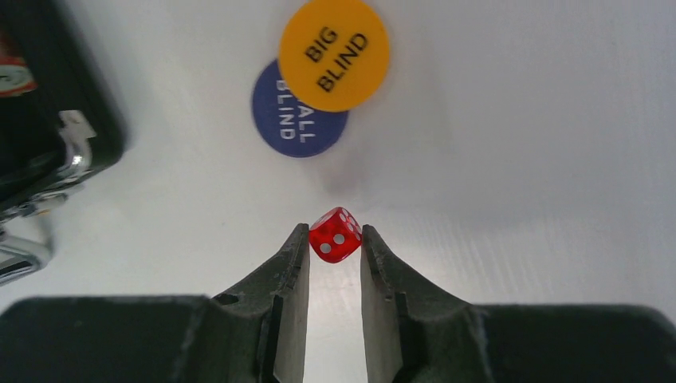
Prompt: Less than 7.2 centimeters between the lens and the single red die at (336, 236)?
Response: No.

Prompt: whether the orange Big Blind token at (335, 52) is farther from the viewer than the spot at pixel (48, 274)
Response: No.

Prompt: Estimate the camera's range to the spot at pixel (143, 176). Roughly is fine.
Response: 19 centimeters.

Prompt: Give me the direct distance from the blue Small Blind token at (291, 128) to the spot at pixel (493, 234). Roughly is fine.
Response: 11 centimeters.

Prompt: the blue Small Blind token at (291, 128) further than 40 centimeters from cam
Response: No.

Prompt: how far the orange Big Blind token at (335, 52) from the single red die at (336, 236)
Roughly is fine.
Response: 8 centimeters.

Prompt: Estimate the camera's range to the spot at pixel (650, 246). Roughly is fine.
Response: 14 centimeters.

